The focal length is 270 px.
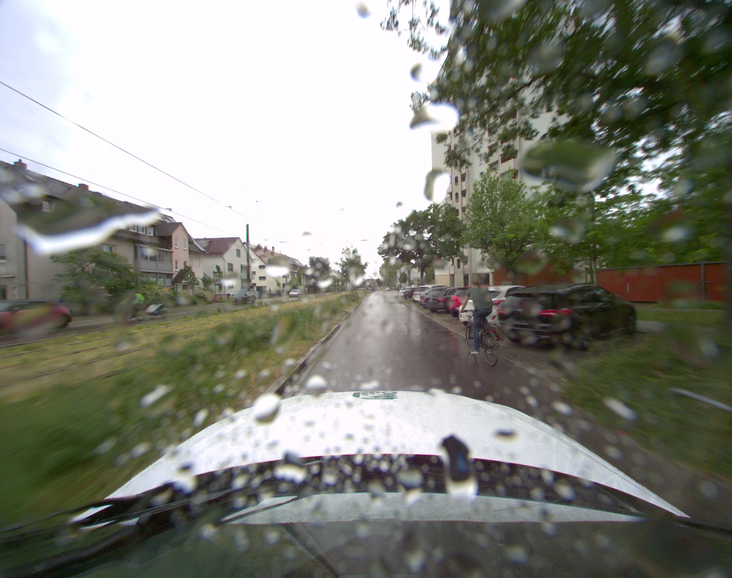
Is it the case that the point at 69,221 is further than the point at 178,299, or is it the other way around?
the point at 178,299

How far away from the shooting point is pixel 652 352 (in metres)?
3.84

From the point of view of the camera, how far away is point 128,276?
23034 mm

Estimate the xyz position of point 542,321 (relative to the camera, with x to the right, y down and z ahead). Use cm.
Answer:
(378, 73, 605)

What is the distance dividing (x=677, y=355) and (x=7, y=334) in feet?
68.7

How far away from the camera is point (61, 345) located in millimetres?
8662

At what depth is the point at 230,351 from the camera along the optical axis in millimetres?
6109

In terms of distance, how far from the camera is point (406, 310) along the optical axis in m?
17.9

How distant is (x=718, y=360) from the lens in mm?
3181

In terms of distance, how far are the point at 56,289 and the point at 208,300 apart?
12.4 metres

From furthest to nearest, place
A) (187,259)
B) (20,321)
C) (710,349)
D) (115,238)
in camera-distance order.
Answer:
(187,259) → (115,238) → (20,321) → (710,349)

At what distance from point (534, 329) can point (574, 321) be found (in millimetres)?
767

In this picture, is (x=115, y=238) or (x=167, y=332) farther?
(x=115, y=238)

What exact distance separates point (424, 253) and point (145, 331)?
953 inches

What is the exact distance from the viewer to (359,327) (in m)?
10.8

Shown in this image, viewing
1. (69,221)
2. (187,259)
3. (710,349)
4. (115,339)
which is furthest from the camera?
(187,259)

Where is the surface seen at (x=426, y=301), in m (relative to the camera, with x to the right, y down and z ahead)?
(3.13, 0.77, 15.45)

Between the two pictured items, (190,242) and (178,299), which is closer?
(178,299)

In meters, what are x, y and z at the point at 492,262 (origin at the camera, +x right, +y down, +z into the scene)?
(10.10, -2.08, 22.88)

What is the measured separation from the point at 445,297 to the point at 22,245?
28613 millimetres

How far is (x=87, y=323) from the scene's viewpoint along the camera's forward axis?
15.3m

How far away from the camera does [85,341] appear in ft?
30.8

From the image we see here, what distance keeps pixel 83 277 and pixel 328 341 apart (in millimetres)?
22615
